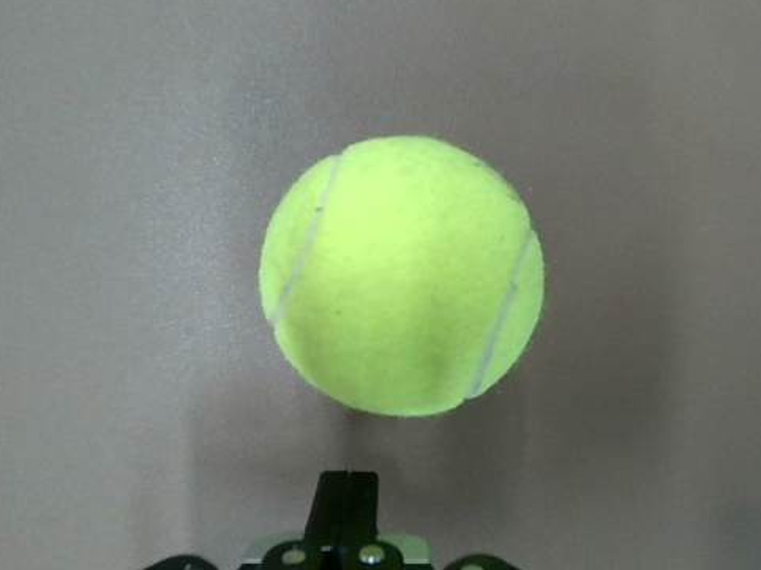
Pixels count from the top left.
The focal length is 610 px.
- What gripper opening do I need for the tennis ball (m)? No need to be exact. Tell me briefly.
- The tennis ball measures 0.06 m across.
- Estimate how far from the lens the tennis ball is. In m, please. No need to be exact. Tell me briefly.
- The camera is separated from the tennis ball by 0.12 m.
